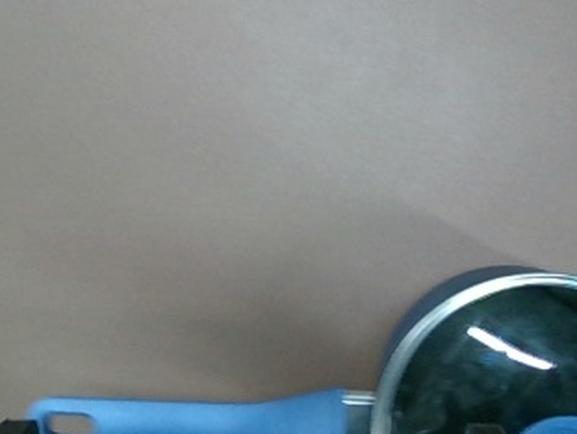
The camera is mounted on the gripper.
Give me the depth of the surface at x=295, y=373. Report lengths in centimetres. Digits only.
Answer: 46.6
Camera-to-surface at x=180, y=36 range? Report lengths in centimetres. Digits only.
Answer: 46.1
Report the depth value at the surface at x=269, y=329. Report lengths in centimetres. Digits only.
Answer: 46.6
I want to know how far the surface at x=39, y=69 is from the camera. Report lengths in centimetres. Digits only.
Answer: 47.2
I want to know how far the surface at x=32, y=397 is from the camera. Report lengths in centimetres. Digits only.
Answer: 48.3
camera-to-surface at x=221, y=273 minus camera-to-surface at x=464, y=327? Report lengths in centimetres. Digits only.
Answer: 9.8
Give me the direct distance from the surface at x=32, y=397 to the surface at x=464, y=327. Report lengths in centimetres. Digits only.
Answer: 28.9
